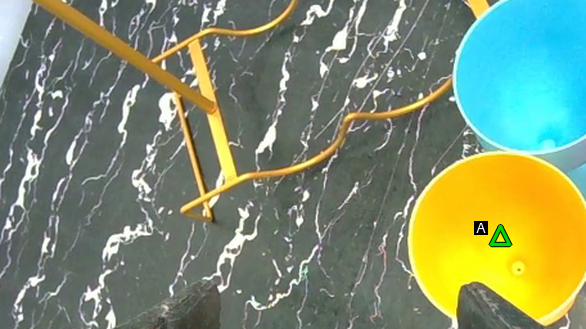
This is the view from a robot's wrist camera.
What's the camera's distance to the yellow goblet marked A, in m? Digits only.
0.325
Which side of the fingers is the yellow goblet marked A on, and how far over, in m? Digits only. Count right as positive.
0.089
